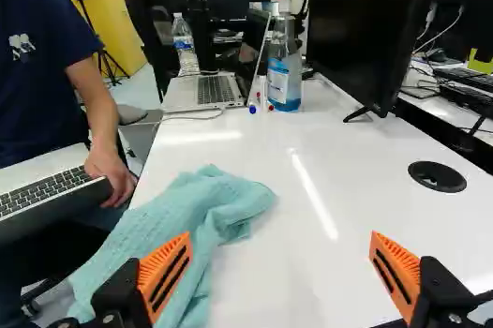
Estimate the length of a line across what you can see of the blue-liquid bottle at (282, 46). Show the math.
Physical span ~ 6.5 cm
Endpoints: (269, 46), (296, 46)
Span in pixels = 296 - 269 = 27 px
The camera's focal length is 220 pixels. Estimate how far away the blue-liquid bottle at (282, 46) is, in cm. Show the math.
Depth = focal length * physical span / span in pixels = 220 * 6.5 / 27 = 53.0 cm
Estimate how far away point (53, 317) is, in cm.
89.2
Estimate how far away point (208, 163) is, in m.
0.413
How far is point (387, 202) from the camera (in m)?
0.329
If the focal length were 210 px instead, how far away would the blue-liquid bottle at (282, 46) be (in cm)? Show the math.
Depth = focal length * physical span / span in pixels = 210 * 6.5 / 27 = 50.6 cm
